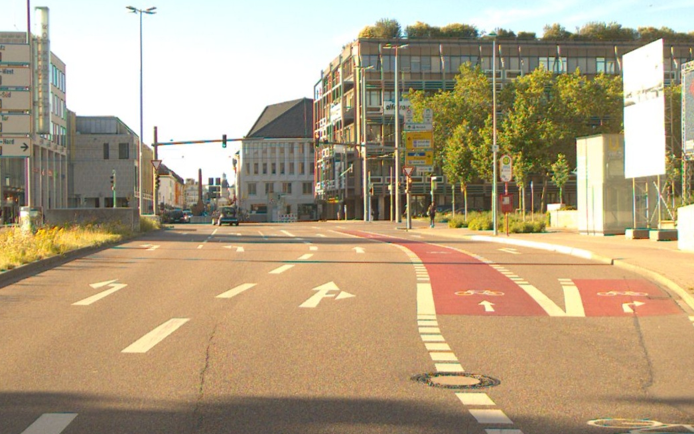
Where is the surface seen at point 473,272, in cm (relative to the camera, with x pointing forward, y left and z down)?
(2238, -263, 110)

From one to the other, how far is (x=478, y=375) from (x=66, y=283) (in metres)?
10.9

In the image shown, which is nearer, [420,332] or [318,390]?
[318,390]

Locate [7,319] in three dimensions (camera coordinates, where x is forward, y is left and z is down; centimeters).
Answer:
(1332, 425, 122)

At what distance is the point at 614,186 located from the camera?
4635 cm

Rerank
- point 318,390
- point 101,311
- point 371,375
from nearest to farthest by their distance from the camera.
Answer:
point 318,390, point 371,375, point 101,311

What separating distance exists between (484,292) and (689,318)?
14.2 feet

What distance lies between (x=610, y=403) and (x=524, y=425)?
1.11m

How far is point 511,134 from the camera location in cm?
5533

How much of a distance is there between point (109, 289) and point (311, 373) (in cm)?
875

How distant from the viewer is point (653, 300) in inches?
627

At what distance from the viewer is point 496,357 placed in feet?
34.7

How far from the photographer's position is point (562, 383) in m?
9.25

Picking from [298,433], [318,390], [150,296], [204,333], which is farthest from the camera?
[150,296]

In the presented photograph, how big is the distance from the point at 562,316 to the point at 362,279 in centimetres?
680

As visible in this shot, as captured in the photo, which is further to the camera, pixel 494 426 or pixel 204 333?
pixel 204 333

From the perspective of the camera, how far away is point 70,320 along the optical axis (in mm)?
13194

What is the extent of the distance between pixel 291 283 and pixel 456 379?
9921mm

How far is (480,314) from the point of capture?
14233 millimetres

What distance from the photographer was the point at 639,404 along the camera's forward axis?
8367 mm

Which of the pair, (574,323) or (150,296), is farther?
(150,296)

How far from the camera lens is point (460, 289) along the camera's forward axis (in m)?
17.9

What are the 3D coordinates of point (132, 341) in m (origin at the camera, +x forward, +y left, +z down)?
(11.55, 2.32, 1.29)
